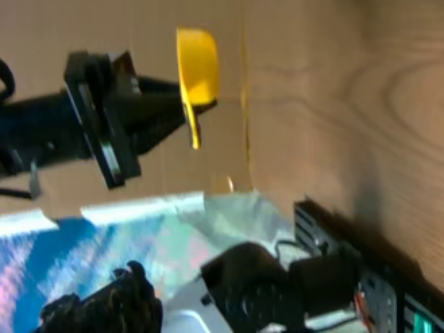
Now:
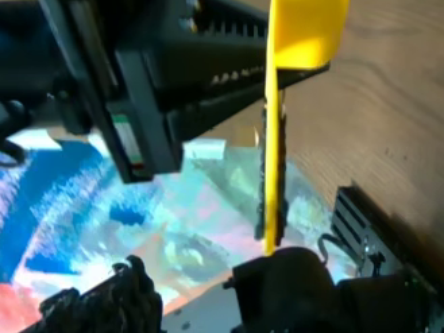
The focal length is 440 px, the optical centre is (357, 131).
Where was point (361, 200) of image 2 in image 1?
[310, 207]
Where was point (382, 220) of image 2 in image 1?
[326, 217]
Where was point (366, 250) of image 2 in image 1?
[316, 242]
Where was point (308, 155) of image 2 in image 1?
[273, 188]
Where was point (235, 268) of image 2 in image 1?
[202, 267]
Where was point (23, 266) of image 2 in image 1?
out of view
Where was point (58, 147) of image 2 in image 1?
[56, 227]
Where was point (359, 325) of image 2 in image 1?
[305, 289]
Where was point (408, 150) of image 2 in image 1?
[333, 157]
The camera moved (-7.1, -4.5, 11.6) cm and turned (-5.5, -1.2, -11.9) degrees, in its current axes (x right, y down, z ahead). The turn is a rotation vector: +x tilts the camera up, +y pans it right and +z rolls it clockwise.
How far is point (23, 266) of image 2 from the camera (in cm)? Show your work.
Match in image 1: out of view, so can't triangulate
Depth by eye ≈ 76.2 cm
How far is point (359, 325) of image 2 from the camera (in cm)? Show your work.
Match in image 1: (305, 289)
Lens distortion: small
Without the rotation = (305, 289) rotated by (5.5, 1.2, 11.9) degrees = (289, 230)
Shift in y = 230 - 325 = -95 px
Pixels from centre = 230 - 131 = 99 px
Depth = (focal length × move down - pixels from centre × move ahead) / shift = (440 × (-4.5) - 99 × 11.6) / (-95) = (-1980 - 1148.4) / (-95) = -3128.4 / (-95) = 32.9 cm
